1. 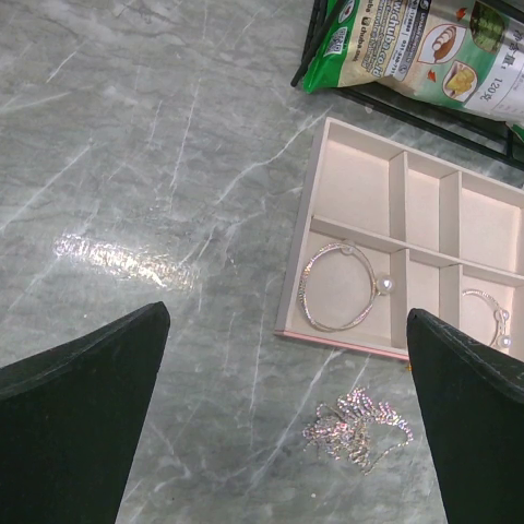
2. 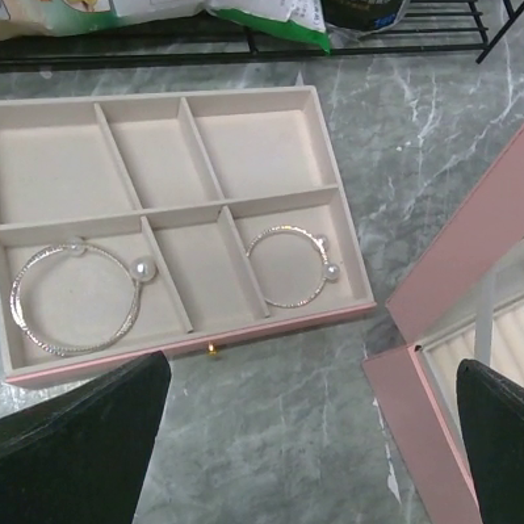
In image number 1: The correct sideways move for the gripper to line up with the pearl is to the right.
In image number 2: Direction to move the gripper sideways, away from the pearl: right.
